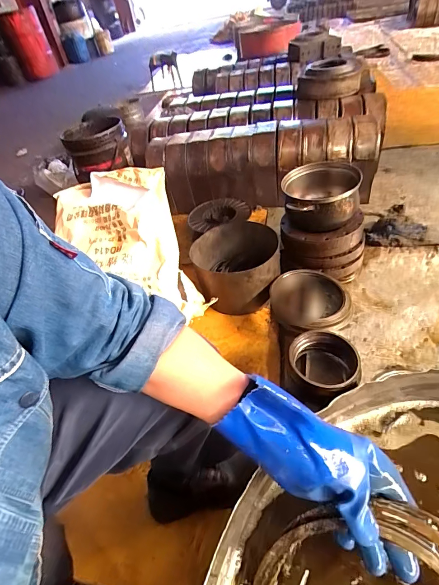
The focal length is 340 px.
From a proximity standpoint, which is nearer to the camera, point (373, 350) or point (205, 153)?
point (373, 350)

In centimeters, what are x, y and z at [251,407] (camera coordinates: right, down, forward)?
(3.1, 11.1, 32.8)

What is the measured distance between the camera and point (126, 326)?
13.41 inches

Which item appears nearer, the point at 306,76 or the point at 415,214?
the point at 415,214

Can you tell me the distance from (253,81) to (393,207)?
1595 mm

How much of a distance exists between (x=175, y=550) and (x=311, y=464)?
491mm

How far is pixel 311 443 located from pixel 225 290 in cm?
66.4

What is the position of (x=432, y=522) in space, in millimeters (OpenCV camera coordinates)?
(200, 216, 320)

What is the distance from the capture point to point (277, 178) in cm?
127.1

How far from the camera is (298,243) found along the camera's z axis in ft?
3.182

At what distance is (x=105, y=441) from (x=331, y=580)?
285 millimetres

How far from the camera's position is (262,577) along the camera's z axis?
0.354 meters

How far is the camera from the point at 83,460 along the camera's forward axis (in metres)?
0.410

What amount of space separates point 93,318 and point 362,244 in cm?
86.7

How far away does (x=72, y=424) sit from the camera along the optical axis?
416 millimetres

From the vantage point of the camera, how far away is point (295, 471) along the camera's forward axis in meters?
0.324

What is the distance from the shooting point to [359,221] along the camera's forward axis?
95.8 centimetres

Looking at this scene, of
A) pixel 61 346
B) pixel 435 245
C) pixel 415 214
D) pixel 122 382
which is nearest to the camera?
pixel 61 346

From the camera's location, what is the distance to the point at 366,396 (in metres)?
0.438

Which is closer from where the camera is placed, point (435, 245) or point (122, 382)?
point (122, 382)

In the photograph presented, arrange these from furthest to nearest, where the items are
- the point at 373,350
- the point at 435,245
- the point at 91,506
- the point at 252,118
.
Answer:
the point at 252,118, the point at 435,245, the point at 373,350, the point at 91,506

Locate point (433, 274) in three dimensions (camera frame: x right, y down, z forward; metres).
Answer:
(0.622, -0.053, 0.993)

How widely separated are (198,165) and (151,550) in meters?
1.242
